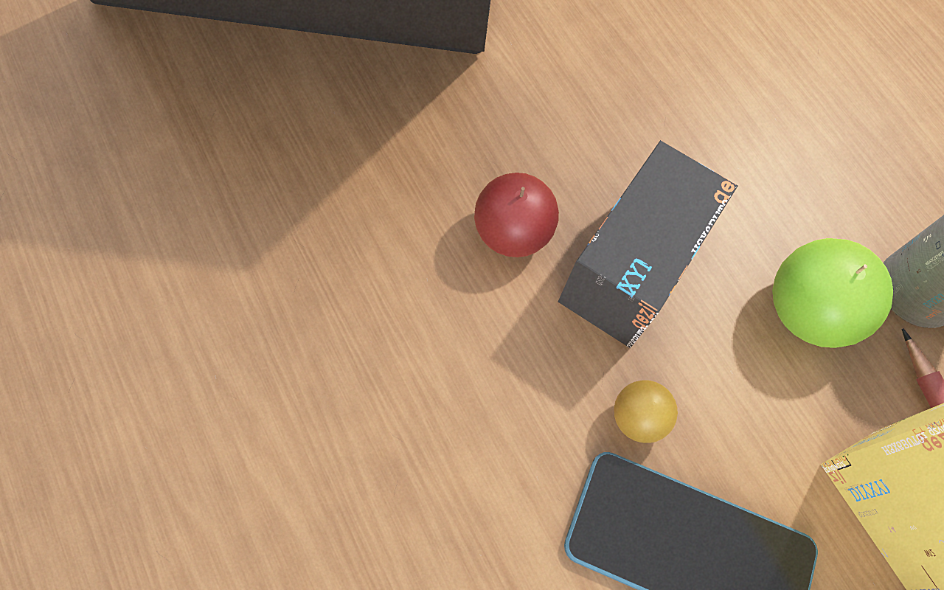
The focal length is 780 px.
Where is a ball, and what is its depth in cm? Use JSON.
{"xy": [645, 411], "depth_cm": 51.6}
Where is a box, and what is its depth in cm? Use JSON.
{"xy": [646, 243], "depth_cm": 52.6}
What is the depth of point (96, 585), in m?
0.49
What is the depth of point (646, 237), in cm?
52.8
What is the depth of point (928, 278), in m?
0.55
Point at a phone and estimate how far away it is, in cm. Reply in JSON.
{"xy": [680, 535], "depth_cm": 51.9}
